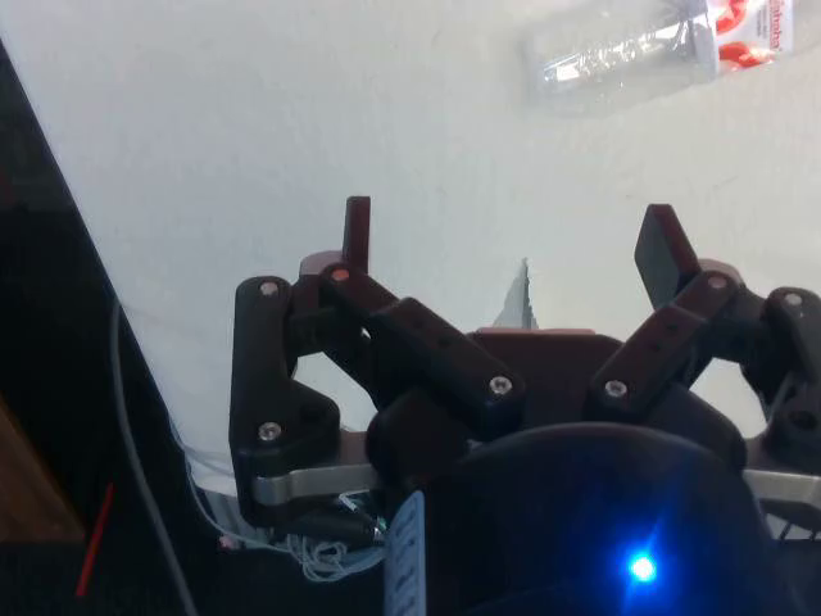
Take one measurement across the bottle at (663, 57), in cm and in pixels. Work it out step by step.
Real size ≈ 16.0 cm
Endpoints: (533, 57), (780, 57)
Size in pixels = 780 - 533 = 247 px
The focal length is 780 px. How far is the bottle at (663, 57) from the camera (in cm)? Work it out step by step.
Depth = focal length × real size / size in pixels = 780 × 16.0 / 247 = 50.5 cm
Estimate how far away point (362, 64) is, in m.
0.560
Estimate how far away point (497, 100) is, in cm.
58.0
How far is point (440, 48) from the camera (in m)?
0.551
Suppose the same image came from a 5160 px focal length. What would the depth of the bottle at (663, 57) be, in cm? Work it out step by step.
Depth = focal length × real size / size in pixels = 5160 × 16.0 / 247 = 334.3 cm
